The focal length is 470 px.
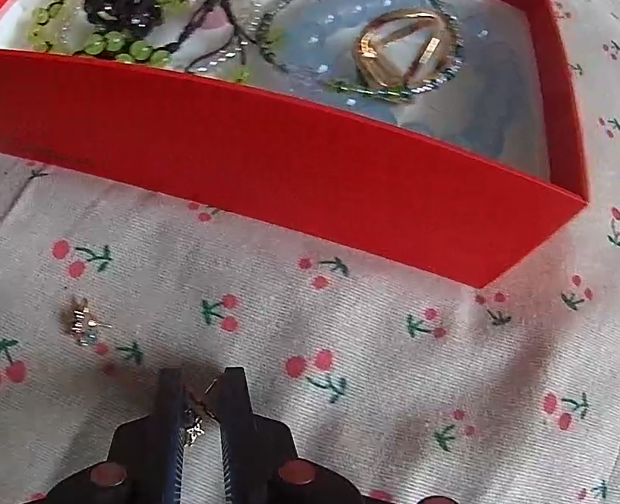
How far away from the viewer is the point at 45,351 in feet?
0.39

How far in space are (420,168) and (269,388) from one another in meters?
0.07

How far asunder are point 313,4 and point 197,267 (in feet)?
0.29

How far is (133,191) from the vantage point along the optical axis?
0.14 m

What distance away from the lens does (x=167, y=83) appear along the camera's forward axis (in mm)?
94

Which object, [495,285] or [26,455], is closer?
[26,455]

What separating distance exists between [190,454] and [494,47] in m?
0.15

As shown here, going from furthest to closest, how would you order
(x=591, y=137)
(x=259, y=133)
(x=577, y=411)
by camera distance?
(x=591, y=137), (x=577, y=411), (x=259, y=133)

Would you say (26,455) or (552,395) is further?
(552,395)

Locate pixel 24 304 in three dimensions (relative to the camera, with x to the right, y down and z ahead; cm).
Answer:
(-8.5, 1.6, 12.1)

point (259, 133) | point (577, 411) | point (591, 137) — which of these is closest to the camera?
point (259, 133)

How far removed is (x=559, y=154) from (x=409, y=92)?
0.04 metres

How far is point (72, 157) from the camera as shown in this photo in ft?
0.44

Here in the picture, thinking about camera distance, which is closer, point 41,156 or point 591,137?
point 41,156

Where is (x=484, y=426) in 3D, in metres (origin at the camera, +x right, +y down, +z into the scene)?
(0.053, 0.049, 0.122)

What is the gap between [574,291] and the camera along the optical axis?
0.14 metres

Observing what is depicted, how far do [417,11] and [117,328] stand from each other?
0.412 ft

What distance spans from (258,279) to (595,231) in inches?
4.95

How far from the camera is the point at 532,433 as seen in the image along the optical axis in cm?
12.1

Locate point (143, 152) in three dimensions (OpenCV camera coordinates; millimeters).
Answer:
(-46, -28, 122)

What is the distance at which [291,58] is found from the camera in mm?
120

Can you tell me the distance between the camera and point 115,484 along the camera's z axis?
66mm

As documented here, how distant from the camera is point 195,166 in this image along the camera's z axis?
0.403ft
